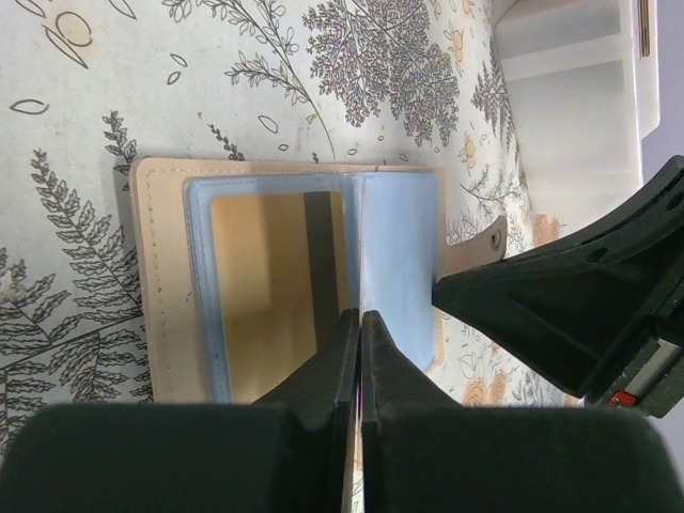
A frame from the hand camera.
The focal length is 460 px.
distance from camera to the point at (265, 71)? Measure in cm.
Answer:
15 cm
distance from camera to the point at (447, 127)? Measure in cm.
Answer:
25 cm
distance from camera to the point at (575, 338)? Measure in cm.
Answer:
19 cm
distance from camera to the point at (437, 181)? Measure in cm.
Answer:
23 cm
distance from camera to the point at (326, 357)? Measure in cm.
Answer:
10 cm
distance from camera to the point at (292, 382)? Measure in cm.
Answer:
9 cm
